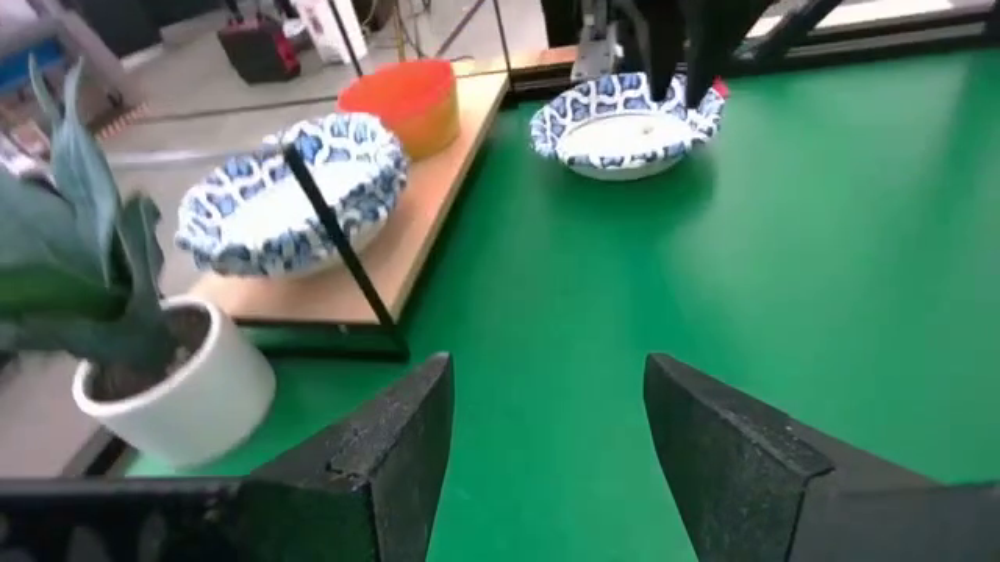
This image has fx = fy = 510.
Q: Which way should the wrist camera pan, left or right, to push the bowl at 241,202 out of the image soonest?
A: right
Q: Tapping the bowl at 241,202 on its right edge sends it which way, away from the centre or toward the centre of the image?
A: away from the centre
